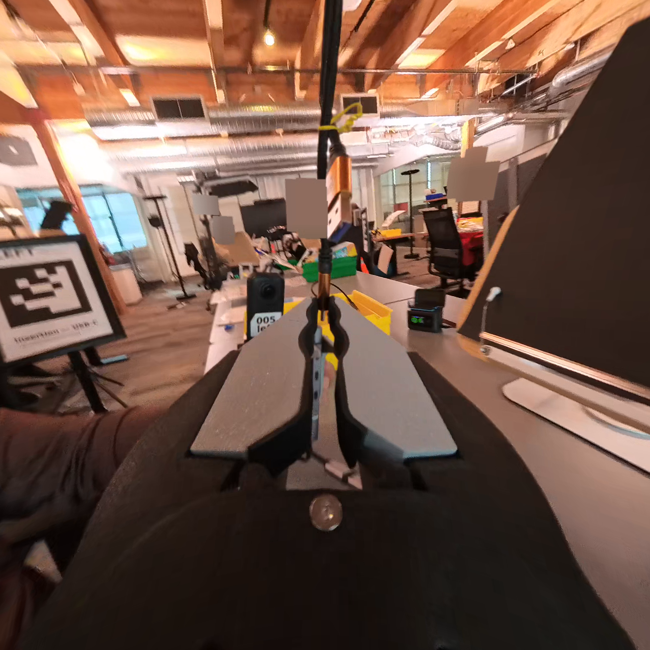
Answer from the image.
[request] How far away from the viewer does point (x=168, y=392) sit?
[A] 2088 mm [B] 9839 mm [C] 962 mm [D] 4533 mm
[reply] A
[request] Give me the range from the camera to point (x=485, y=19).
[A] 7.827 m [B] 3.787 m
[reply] B
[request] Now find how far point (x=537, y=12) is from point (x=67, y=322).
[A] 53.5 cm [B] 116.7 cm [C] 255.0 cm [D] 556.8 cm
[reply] D
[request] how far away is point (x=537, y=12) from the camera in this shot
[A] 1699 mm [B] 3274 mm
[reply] B
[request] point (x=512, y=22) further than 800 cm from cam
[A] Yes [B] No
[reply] B
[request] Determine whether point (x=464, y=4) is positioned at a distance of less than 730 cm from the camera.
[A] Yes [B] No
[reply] A
